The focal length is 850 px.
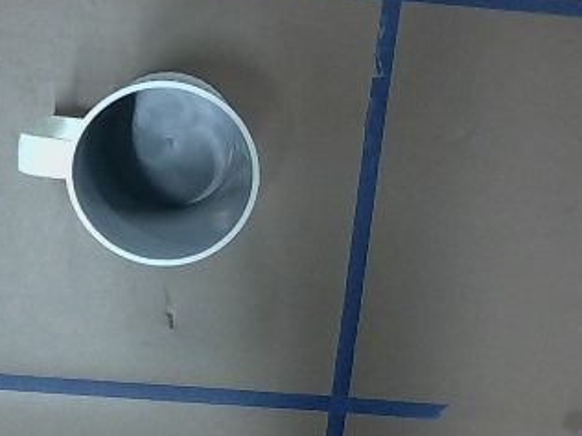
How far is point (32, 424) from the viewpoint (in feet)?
1.61

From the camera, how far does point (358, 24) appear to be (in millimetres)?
456

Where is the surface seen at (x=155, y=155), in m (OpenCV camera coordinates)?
(-0.074, -0.034, 0.461)

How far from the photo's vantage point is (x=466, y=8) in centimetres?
46.1

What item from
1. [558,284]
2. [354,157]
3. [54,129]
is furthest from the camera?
[558,284]

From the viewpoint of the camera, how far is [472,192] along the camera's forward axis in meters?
0.49

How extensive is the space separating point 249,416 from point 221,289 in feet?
0.26

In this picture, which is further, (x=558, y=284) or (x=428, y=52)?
(x=558, y=284)

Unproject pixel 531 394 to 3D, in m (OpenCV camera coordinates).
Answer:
(0.140, 0.103, 0.519)

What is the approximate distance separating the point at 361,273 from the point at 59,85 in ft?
0.65

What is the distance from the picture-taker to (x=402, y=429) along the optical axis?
0.52 meters

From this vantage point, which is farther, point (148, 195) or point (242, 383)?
point (242, 383)

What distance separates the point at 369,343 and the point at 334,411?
0.152 ft

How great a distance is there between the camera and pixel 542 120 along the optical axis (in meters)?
0.48

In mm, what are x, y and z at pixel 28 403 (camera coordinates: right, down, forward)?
(-152, 108, 487)

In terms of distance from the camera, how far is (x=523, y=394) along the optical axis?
0.52 m

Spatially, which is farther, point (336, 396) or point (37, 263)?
point (336, 396)

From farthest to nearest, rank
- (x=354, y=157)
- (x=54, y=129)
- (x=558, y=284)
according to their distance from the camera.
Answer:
(x=558, y=284), (x=354, y=157), (x=54, y=129)

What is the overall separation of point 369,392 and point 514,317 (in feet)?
0.31

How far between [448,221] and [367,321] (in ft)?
0.24

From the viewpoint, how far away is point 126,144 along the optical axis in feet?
1.50

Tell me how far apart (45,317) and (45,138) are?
0.14 meters

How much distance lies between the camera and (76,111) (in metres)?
0.45
